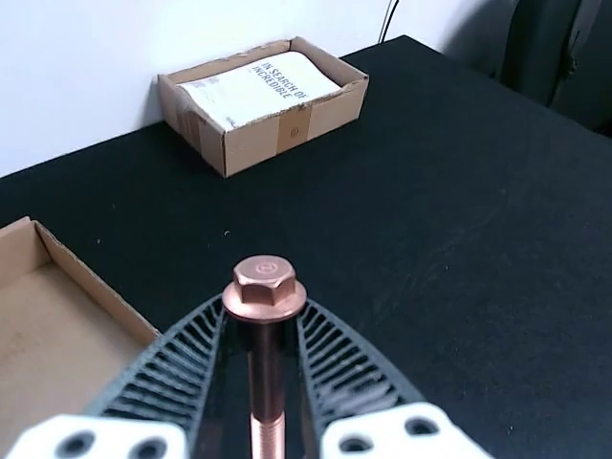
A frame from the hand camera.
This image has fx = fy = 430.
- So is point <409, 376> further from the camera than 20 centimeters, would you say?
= yep
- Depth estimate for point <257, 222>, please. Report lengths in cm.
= 36.6
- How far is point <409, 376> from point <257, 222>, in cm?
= 16.7
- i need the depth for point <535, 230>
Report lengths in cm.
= 40.1
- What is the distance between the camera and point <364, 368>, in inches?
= 3.5
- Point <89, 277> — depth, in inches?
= 10.3
